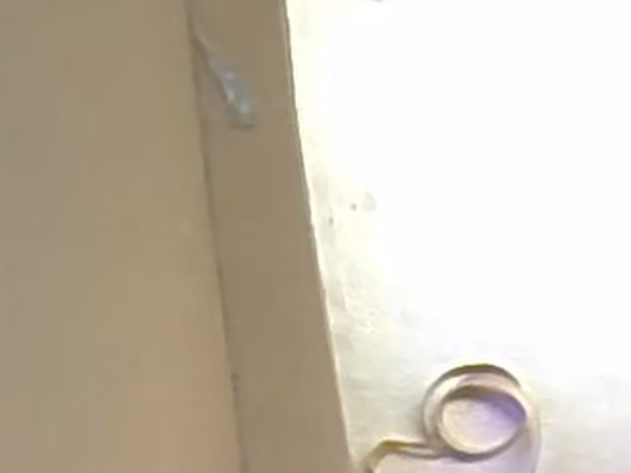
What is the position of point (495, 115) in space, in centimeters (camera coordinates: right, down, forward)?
(4.4, -3.0, 29.9)

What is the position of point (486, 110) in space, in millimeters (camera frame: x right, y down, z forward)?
(42, -31, 299)

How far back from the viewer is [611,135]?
0.976 ft

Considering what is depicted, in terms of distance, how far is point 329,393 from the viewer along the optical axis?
288 millimetres

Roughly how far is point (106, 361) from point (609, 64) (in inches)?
5.87

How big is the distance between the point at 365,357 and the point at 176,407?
61mm

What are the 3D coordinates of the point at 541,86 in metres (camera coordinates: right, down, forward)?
(0.055, -0.037, 0.300)

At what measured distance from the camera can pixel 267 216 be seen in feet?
0.940

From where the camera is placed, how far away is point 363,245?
11.50 inches

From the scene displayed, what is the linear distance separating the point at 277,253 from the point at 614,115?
0.089m

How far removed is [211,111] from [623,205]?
101 mm

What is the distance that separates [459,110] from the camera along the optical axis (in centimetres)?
29.9

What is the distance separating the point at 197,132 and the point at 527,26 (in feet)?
0.282

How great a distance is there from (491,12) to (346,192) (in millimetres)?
58

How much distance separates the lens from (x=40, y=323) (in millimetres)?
214

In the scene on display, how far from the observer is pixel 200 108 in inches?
11.25

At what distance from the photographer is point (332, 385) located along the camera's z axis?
28.8cm

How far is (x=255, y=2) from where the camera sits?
292 millimetres
